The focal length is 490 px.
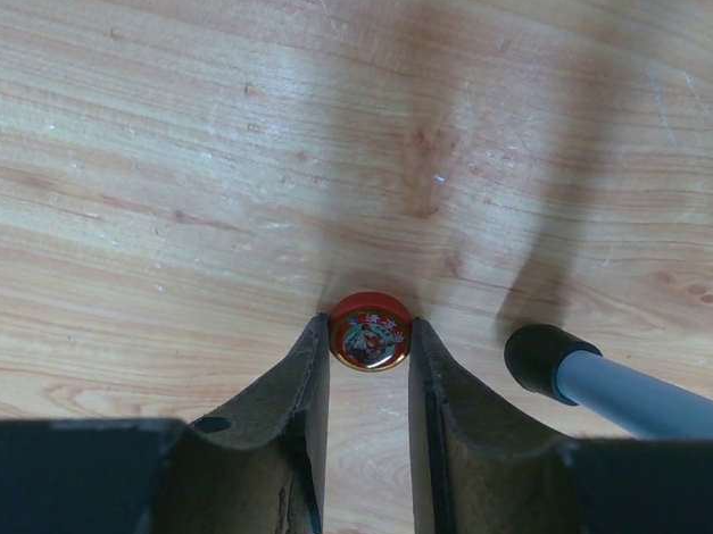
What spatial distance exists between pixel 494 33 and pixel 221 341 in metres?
0.116

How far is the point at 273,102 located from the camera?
118 millimetres

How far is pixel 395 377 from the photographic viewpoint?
0.529ft

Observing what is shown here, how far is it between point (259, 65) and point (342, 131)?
2.4 centimetres

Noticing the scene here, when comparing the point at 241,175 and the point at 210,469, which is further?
the point at 241,175

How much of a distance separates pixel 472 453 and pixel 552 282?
90 millimetres

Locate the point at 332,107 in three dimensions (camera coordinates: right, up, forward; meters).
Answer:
(-0.006, 0.038, 0.117)

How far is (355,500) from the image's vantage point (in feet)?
0.644

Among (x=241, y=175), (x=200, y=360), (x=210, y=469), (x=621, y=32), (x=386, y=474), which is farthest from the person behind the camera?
(x=386, y=474)

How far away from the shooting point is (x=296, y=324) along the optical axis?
5.97 inches

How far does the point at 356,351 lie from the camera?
14.6cm

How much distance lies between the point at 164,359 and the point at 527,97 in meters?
0.134

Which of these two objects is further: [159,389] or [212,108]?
[159,389]

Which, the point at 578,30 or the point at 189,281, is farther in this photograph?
the point at 189,281

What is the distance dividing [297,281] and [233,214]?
26 mm

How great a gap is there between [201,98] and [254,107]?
0.041 ft

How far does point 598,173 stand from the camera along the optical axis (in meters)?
0.121

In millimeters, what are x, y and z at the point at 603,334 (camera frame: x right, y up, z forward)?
(76, -21, 147)

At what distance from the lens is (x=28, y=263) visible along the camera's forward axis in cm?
14.6

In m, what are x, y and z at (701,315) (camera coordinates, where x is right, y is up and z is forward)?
(0.103, -0.014, 0.142)

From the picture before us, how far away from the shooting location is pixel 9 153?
0.128 m

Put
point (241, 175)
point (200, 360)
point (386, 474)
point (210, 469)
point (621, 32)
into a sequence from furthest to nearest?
point (386, 474), point (200, 360), point (241, 175), point (621, 32), point (210, 469)

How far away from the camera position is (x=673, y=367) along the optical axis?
152 mm
